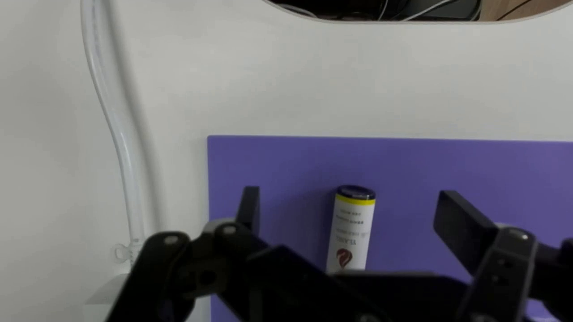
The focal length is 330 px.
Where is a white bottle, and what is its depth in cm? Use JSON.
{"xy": [355, 199], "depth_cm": 19.9}
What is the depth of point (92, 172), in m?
0.222
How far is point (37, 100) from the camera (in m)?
0.215
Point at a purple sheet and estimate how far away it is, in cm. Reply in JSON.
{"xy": [510, 175], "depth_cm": 20.7}
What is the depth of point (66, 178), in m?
0.223
